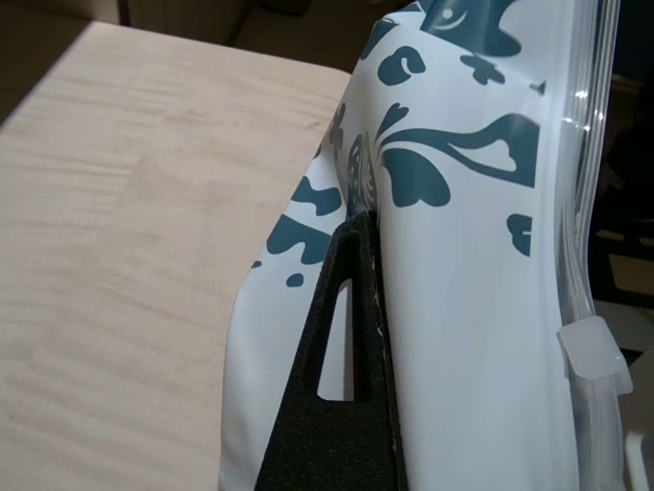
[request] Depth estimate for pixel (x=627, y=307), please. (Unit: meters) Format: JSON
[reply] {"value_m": 0.522}
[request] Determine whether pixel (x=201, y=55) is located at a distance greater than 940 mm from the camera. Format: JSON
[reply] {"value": false}
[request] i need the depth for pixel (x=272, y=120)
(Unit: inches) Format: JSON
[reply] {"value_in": 13.8}
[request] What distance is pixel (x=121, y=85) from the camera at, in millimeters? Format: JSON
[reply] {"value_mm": 351}
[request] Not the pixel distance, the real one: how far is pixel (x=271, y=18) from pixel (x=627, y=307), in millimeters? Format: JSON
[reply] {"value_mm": 1652}
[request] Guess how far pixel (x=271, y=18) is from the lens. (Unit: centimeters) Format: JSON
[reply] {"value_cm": 187.6}
